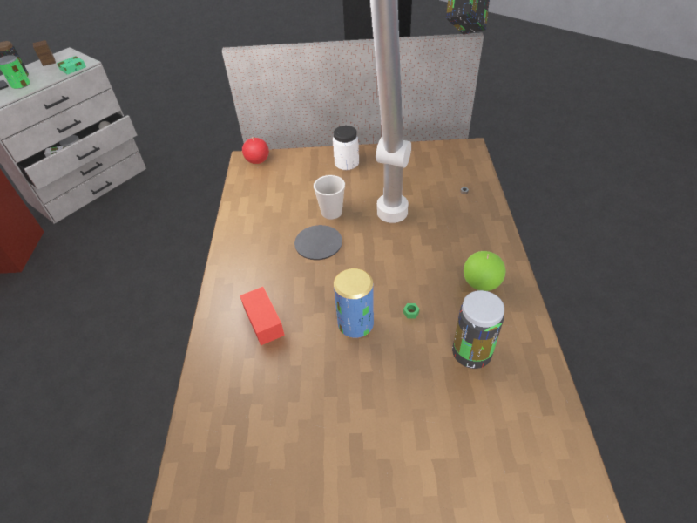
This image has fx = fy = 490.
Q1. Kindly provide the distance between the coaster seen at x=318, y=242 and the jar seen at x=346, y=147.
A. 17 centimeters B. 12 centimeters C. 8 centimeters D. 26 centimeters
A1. D. 26 centimeters

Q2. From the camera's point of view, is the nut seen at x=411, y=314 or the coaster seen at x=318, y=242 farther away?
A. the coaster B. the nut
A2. A. the coaster

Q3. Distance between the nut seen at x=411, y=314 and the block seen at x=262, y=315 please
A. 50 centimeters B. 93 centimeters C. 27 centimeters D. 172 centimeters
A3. C. 27 centimeters

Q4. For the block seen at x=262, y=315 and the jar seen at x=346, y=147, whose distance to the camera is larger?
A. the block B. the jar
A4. B. the jar

